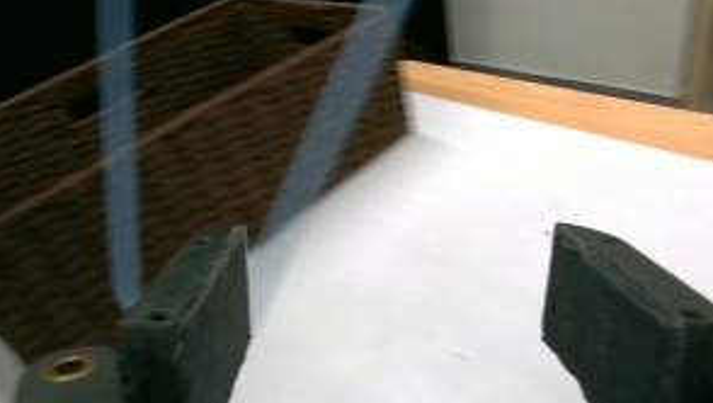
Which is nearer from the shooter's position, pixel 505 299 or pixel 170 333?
pixel 170 333

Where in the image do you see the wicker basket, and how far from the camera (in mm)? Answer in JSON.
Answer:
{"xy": [83, 180], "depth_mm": 325}

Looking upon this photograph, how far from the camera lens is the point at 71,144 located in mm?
550

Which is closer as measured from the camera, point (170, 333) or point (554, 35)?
point (170, 333)

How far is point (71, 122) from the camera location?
1.789 ft

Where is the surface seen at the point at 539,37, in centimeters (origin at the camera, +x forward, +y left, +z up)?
(152.8, -52.3, 46.6)

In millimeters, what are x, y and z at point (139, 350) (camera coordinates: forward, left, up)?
(68, 28, -20)

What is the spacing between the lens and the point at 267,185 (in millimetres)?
416

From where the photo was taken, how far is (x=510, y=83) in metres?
0.587

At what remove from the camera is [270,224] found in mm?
428

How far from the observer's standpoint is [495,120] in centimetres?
49.7

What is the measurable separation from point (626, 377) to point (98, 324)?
1.191 feet

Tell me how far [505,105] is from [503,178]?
0.504ft

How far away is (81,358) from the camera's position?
0.225 ft

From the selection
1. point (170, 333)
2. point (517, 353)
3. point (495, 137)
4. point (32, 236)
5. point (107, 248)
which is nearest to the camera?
point (170, 333)

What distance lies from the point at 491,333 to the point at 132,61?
18.56 inches

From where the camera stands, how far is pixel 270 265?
0.406 meters

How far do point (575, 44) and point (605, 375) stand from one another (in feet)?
5.126
